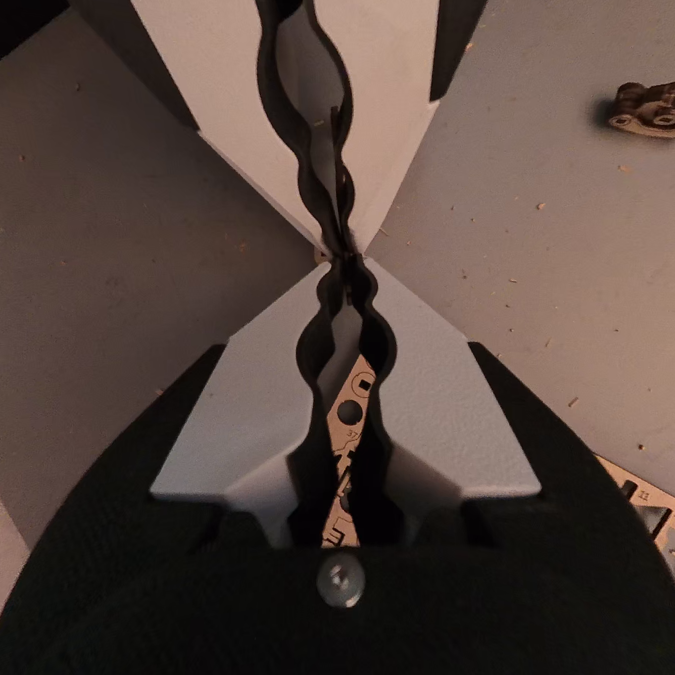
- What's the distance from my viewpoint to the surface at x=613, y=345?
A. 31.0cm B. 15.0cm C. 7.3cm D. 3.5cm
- B. 15.0cm
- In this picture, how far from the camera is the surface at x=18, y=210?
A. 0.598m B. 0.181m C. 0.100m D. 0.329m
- B. 0.181m
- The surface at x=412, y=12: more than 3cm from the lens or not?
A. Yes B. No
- A. Yes
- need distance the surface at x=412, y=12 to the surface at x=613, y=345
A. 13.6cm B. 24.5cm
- A. 13.6cm
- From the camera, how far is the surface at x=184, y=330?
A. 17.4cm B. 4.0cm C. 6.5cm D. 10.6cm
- A. 17.4cm
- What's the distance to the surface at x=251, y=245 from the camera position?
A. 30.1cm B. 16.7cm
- B. 16.7cm
